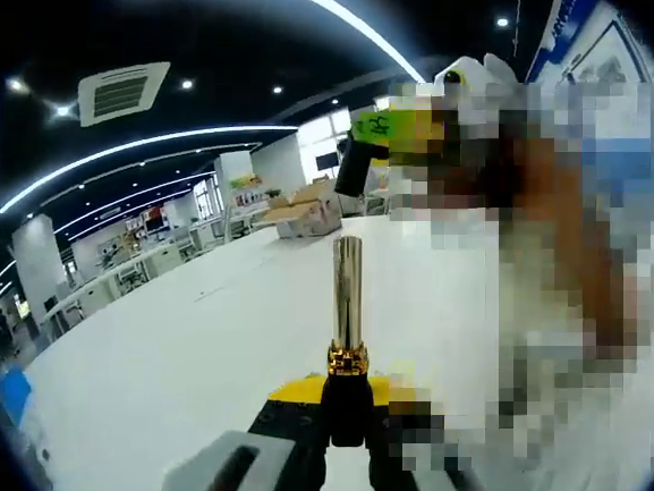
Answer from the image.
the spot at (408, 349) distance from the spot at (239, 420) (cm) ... 18.9
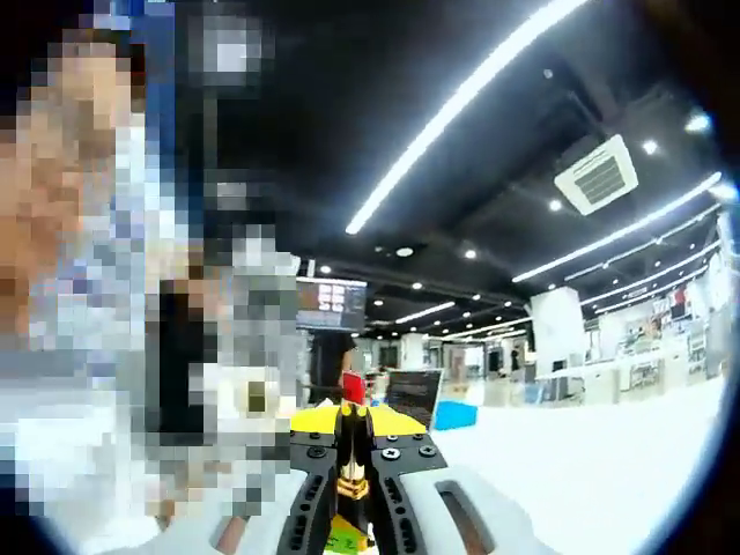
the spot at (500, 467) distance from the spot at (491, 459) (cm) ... 5.9
